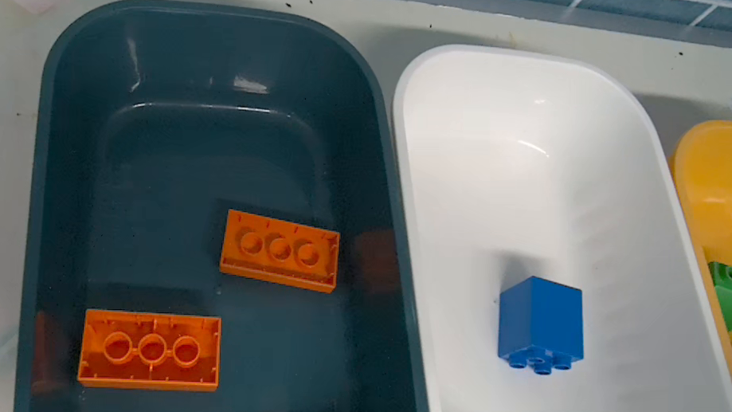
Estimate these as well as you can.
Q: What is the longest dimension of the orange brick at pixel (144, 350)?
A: 0.065m
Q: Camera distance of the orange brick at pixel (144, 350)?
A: 0.260m
